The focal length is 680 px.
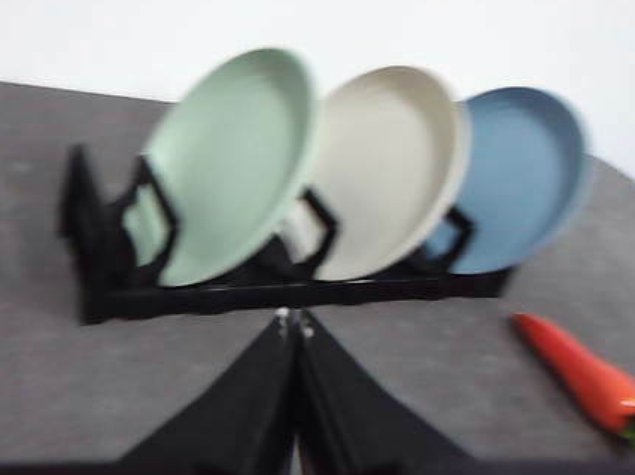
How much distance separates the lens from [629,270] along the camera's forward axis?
82.1cm

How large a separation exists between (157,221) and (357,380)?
18.35 inches

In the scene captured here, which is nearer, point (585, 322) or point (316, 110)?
point (316, 110)

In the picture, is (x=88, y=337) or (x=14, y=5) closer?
(x=88, y=337)

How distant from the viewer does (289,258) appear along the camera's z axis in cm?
57.2

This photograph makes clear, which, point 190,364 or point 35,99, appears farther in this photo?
point 35,99

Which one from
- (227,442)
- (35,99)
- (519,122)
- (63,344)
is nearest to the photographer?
(227,442)

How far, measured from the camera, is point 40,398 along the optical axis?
39.8 centimetres

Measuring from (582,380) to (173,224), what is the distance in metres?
0.345

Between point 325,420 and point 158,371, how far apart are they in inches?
14.75

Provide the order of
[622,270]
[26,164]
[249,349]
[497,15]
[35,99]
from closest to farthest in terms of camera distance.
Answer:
[249,349], [26,164], [35,99], [622,270], [497,15]

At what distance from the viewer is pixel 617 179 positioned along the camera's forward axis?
112.6cm

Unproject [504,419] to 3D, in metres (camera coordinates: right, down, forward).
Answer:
(0.137, 0.133, 0.513)

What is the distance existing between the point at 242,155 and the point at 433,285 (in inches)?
8.48

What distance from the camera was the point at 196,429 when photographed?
8.7 centimetres

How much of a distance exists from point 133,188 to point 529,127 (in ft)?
1.262

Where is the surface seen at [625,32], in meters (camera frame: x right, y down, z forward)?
(0.481, -0.323, 1.063)

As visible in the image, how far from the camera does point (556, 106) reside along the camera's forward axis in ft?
2.134

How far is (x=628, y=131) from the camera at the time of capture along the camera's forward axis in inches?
47.90

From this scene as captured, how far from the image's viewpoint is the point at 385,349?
0.541 meters

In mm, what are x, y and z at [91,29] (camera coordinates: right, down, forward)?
(-253, -234, 739)

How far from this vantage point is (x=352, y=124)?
2.033 ft

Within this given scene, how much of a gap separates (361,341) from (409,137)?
17.8 cm
